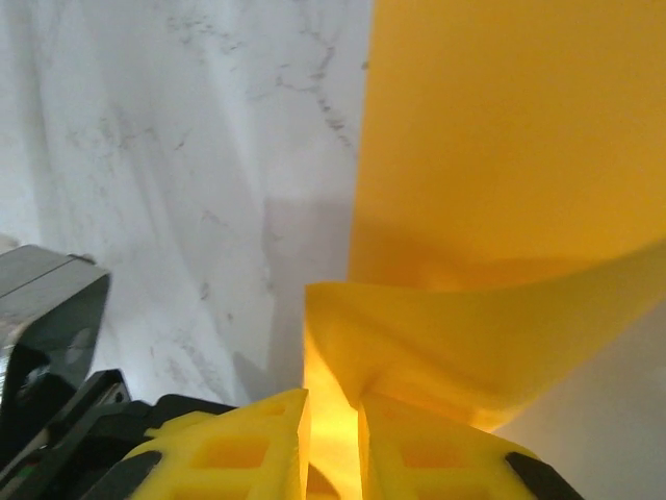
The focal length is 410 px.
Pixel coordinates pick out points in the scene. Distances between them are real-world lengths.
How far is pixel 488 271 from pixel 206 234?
0.138m

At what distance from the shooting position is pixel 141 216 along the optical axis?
260 mm

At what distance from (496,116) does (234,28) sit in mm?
110

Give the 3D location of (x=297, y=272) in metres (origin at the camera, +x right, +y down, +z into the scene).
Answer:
(-0.012, 0.006, 0.137)

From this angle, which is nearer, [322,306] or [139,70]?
[322,306]

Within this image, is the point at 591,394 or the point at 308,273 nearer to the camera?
the point at 591,394

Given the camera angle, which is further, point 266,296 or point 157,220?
point 157,220

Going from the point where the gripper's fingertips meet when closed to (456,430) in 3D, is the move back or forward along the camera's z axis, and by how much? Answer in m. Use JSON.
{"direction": "back", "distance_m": 0.022}

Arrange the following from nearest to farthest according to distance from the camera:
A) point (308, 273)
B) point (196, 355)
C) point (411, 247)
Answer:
point (411, 247), point (308, 273), point (196, 355)

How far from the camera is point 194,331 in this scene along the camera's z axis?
0.216m

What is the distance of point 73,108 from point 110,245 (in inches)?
5.71

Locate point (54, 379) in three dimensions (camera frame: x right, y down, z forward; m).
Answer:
(-0.079, 0.036, 0.115)

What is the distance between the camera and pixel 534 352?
7.4cm

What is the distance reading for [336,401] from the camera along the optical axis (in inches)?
3.81

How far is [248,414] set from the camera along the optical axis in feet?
0.252

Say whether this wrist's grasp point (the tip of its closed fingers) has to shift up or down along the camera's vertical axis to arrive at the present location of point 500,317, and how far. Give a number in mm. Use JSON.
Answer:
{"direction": "up", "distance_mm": 24}

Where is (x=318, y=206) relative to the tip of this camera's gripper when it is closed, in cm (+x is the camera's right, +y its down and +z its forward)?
(-0.5, -5.0, 3.1)

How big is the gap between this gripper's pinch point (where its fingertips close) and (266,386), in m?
0.077

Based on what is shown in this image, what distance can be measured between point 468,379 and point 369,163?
5.7 centimetres

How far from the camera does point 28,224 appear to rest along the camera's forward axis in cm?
58.1

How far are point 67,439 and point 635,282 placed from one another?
0.161 meters

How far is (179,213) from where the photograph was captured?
0.209 m

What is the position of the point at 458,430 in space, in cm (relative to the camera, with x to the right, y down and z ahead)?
(2.2, 3.1, 7.1)

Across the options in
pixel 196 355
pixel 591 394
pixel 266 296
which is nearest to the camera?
pixel 591 394

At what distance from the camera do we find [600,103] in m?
0.065

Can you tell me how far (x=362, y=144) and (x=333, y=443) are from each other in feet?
0.253

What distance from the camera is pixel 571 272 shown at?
7.0 cm
